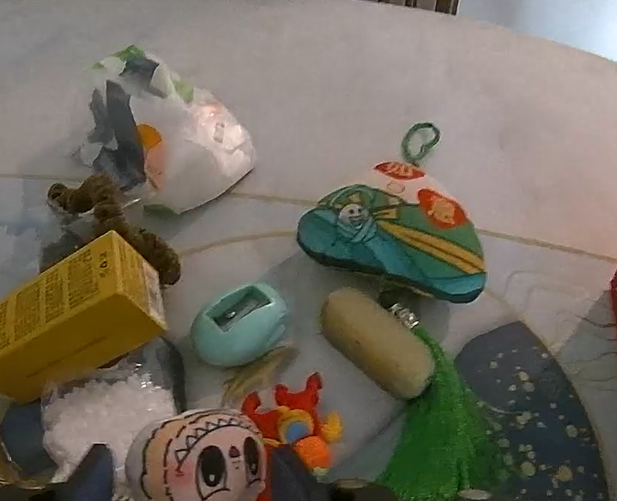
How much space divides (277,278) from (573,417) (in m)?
0.145

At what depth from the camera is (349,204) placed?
0.770 ft

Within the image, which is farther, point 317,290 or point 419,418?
point 317,290

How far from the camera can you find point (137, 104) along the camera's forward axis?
0.852 feet

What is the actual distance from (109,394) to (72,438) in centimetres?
2.2

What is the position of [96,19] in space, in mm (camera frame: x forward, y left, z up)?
(472, 186, 222)

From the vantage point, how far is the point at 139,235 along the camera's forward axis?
0.222 metres

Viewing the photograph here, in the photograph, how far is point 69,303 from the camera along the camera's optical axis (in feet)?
0.586

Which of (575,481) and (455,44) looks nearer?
(575,481)

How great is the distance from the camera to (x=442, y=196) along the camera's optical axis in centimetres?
24.1

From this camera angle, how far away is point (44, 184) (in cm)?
29.9

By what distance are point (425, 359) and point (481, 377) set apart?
3.7 cm

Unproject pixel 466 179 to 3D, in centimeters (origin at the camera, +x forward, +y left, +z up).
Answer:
(31.6, -9.2, 4.2)

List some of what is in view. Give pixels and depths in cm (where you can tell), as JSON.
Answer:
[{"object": "brown twisted cord", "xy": [121, 220]}, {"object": "teal sharpener", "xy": [239, 324], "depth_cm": 21.1}, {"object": "clear plastic bag", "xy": [175, 137]}, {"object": "teal pouch", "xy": [391, 250], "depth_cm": 23.1}, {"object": "plush doll", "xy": [202, 483], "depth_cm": 12.6}, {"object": "yellow carton", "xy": [65, 317], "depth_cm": 17.6}]

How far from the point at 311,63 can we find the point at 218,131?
0.152 m

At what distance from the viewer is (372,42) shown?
17.15 inches

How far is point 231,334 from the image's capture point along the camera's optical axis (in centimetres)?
21.0

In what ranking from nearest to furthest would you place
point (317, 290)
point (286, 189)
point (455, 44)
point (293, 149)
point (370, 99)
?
point (317, 290)
point (286, 189)
point (293, 149)
point (370, 99)
point (455, 44)
